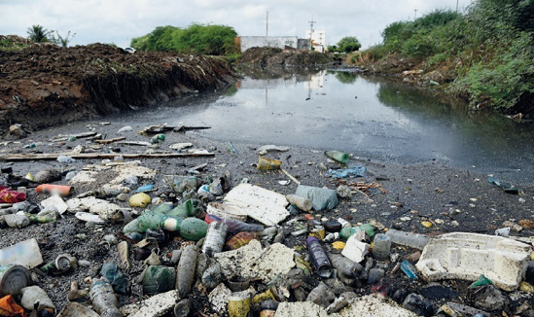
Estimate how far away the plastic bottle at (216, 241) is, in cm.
259.8
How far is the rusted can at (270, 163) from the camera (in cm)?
446.1
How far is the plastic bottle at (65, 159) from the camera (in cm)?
467.2
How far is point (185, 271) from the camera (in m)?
2.182
